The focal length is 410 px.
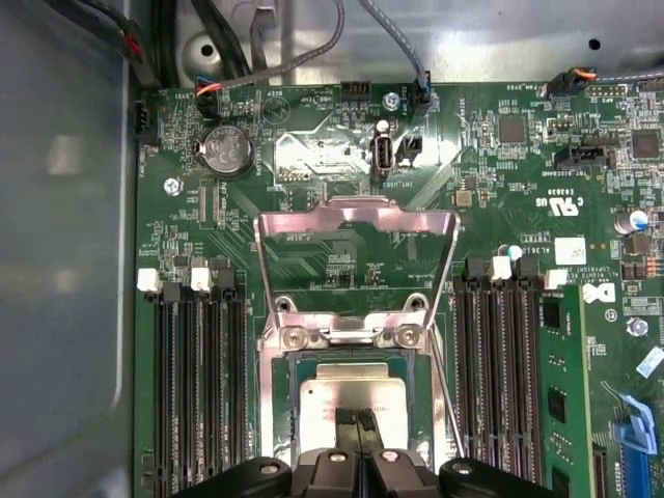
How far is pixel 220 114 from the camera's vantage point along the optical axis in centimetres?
17.8

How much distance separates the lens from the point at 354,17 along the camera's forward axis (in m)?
0.196

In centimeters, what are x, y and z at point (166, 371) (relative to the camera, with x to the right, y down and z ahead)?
(-6.8, 4.9, 16.8)

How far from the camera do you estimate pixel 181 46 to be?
0.197 m

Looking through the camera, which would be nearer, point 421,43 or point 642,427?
point 642,427

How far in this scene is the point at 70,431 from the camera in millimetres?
133

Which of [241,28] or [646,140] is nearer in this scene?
[646,140]

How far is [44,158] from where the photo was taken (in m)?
0.124

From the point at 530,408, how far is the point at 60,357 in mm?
174

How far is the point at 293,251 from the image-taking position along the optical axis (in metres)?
0.174

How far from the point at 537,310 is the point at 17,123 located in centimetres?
18.9

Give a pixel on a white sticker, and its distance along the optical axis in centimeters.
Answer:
(570,250), 17.4 centimeters

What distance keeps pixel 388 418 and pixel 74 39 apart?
0.179 metres

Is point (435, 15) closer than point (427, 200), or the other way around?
point (427, 200)

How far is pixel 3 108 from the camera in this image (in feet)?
0.356

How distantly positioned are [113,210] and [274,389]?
0.320ft

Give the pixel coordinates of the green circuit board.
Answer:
(488, 167)

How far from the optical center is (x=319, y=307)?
173 mm

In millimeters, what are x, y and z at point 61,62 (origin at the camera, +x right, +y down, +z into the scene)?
(-88, -62, 133)
